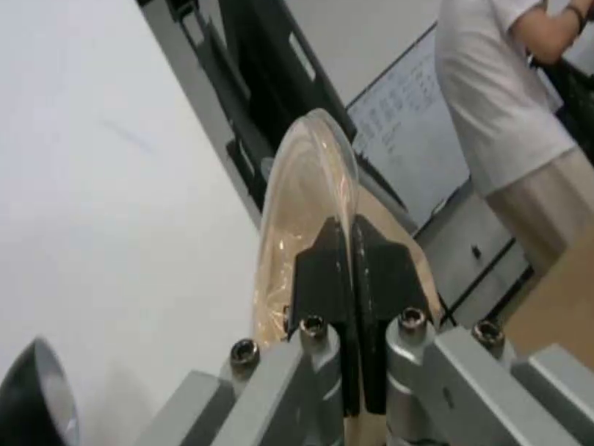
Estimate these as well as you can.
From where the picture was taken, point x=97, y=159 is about 25.8 in away.
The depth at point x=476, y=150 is 50.6 in.
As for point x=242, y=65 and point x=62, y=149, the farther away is point x=242, y=65.
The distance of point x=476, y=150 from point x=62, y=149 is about 49.7 in.
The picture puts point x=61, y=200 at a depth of 25.4 in.
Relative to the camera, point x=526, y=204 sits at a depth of 47.4 in.
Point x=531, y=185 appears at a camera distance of 45.9 in.
